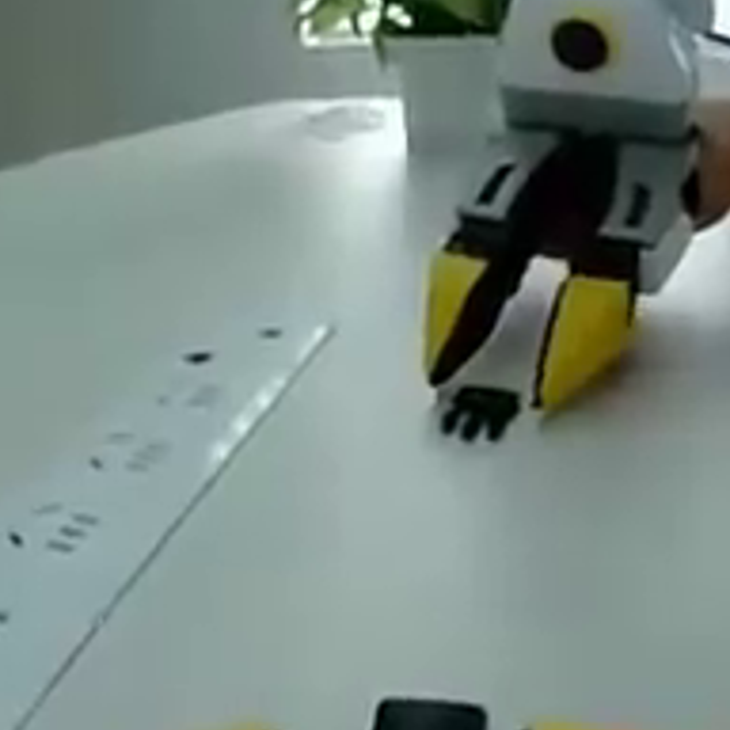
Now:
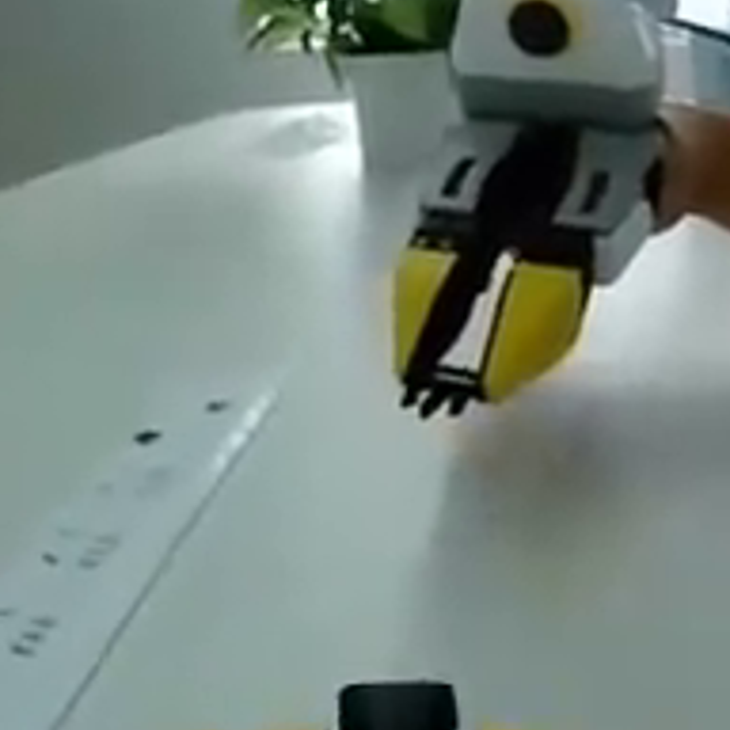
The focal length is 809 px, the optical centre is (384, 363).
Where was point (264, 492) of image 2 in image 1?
[312, 420]
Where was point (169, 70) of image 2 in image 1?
[208, 57]
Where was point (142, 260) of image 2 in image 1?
[184, 219]
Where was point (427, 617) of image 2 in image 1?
[485, 538]
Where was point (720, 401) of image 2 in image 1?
out of view
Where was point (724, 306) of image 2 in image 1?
out of view
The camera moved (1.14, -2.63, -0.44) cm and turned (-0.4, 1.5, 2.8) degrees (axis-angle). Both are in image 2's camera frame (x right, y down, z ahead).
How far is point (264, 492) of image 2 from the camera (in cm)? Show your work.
Match in image 1: (312, 420)
Lens distortion: small
With the camera's turn undone = (312, 420) rotated by (0.4, -1.5, -2.8) degrees = (293, 418)
Parallax in y = 418 − 492 = -74 px
Pixels from centre = 418 − 363 = 55 px
Depth = (focal length × move down − pixels from centre × move ahead) ÷ parallax = (809 × (-2.63) − 55 × (-0.44)) ÷ (-74) = (-2127.67 − (-24.2)) ÷ (-74) = -2103.47 ÷ (-74) = 28.4 cm
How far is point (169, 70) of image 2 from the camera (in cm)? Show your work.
Match in image 1: (208, 57)
Lens distortion: too large to triangulate
Depth ≈ 223.8 cm
